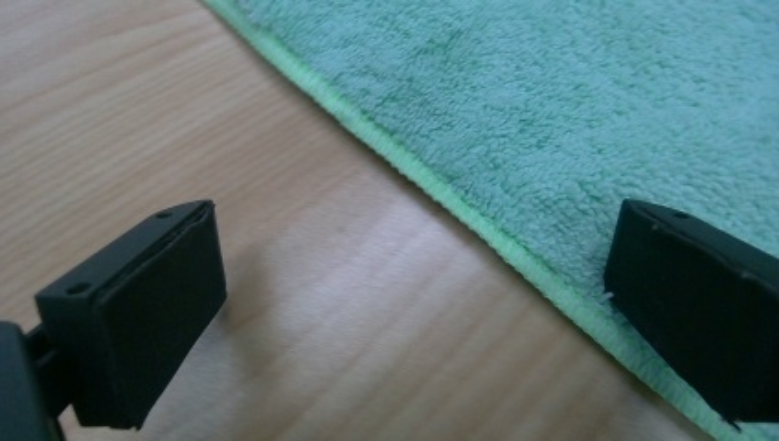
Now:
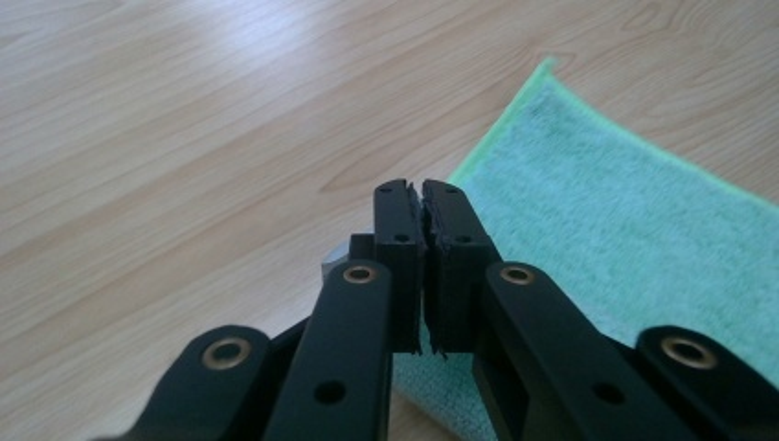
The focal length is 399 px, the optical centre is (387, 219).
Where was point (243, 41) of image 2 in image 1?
out of view
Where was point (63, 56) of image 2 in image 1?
out of view
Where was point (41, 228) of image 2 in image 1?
out of view
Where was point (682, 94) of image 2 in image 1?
out of view
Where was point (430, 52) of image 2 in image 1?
out of view
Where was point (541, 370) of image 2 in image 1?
on the gripper
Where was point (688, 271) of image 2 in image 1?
out of view
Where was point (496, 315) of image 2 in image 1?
on the gripper
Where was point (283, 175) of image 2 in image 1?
out of view
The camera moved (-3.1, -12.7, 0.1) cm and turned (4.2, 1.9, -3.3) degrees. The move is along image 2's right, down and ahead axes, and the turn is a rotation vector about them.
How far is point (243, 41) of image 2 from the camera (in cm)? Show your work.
Match in image 1: out of view, so can't triangulate
Depth by eye ≈ 21.1 cm
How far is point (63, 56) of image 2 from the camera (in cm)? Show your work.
Match in image 1: out of view, so can't triangulate
Depth by eye ≈ 20.3 cm
